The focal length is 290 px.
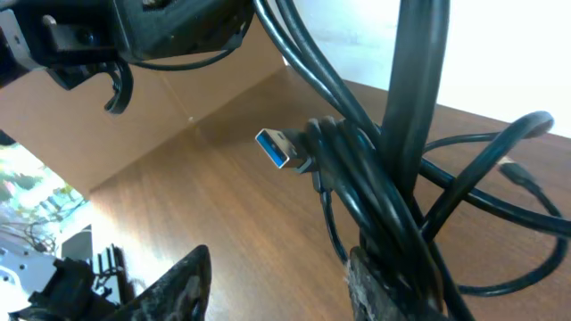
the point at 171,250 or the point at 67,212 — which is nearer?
the point at 171,250

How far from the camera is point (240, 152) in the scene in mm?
772

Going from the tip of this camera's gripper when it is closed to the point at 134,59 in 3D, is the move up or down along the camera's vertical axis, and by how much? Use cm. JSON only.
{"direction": "up", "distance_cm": 7.5}

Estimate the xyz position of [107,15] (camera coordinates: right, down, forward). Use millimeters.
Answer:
(-70, -57, 114)

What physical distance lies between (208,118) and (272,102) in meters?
0.24

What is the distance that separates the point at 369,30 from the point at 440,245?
0.51 metres

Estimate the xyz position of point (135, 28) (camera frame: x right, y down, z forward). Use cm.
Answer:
(-5.6, -4.9, 10.8)

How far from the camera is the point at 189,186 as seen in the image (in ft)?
2.42

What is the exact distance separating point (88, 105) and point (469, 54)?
0.95m

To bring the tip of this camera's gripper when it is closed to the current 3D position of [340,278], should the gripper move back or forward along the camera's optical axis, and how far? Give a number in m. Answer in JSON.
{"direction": "forward", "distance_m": 0.335}

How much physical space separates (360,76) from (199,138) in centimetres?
51.9

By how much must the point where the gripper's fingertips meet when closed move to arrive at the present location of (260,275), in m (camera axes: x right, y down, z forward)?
(-0.038, 0.158, 0.384)

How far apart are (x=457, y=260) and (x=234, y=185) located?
1.511 ft

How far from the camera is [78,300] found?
40.9cm

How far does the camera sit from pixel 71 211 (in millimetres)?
2286

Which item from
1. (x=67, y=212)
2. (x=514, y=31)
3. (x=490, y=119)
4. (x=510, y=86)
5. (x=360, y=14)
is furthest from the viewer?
(x=67, y=212)

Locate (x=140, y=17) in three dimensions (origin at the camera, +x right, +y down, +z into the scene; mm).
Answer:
(-53, -52, 106)

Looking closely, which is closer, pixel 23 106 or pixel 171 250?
pixel 171 250

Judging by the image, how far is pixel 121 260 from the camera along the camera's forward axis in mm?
616

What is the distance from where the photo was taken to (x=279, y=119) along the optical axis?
832mm

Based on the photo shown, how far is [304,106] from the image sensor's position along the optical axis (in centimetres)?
84.1

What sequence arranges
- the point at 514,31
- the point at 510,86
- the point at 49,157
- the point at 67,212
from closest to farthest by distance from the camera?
1. the point at 514,31
2. the point at 510,86
3. the point at 49,157
4. the point at 67,212

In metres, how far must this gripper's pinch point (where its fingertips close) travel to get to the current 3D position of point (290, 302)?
0.38

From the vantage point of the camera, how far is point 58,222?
2275mm

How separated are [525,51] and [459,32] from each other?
0.11m

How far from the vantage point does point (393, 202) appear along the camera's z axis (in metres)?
0.09

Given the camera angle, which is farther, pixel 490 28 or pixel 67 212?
pixel 67 212
